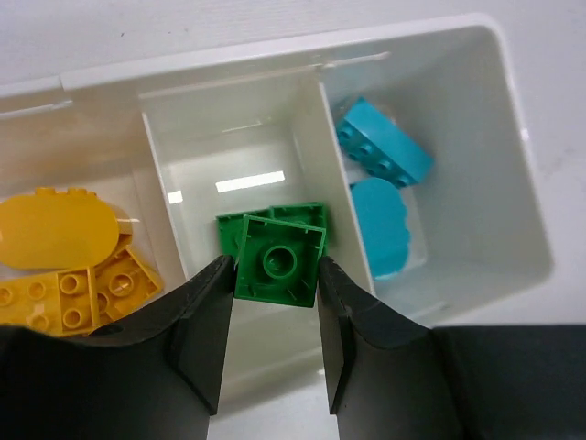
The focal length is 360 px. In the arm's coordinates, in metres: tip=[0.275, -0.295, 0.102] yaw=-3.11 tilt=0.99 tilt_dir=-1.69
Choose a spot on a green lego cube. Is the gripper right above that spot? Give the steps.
Green lego cube: at (281, 252)
Where the gripper would land: (280, 264)
Error right in the picture: about -0.002 m
Error up in the picture: about 0.005 m
Picture right, in the arm's axes = (cos(yaw), sin(yaw)) = (cos(-3.11), sin(-3.11)) = (-1.000, -0.032)
Picture up, in the arm's axes = (-sin(yaw), cos(yaw)) = (0.032, -1.000)
Move = error right * picture right + error up * picture up = -0.002 * (-1.000, -0.032) + 0.005 * (0.032, -1.000) = (0.002, -0.005) m
New position = tip + move = (0.275, -0.295) + (0.002, -0.005) = (0.277, -0.300) m
Distance to move = sqrt(0.002^2 + (-0.005)^2) = 0.005 m
Lined up (within 0.02 m)? 0.005 < 0.02, so yes
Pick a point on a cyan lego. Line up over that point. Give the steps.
Cyan lego: at (369, 137)
Where the gripper would land: (280, 264)
Error right in the picture: about 0.064 m
Error up in the picture: about 0.075 m
Picture right, in the arm's axes = (cos(yaw), sin(yaw)) = (cos(-3.11), sin(-3.11)) = (-1.000, -0.032)
Picture up, in the arm's axes = (-sin(yaw), cos(yaw)) = (0.032, -1.000)
Move = error right * picture right + error up * picture up = 0.064 * (-1.000, -0.032) + 0.075 * (0.032, -1.000) = (-0.062, -0.077) m
New position = tip + move = (0.275, -0.295) + (-0.062, -0.077) = (0.213, -0.372) m
Distance to move = sqrt((-0.062)^2 + (-0.077)^2) = 0.099 m
Lined up to begin with (within 0.02 m)? 0.099 >= 0.02, so no
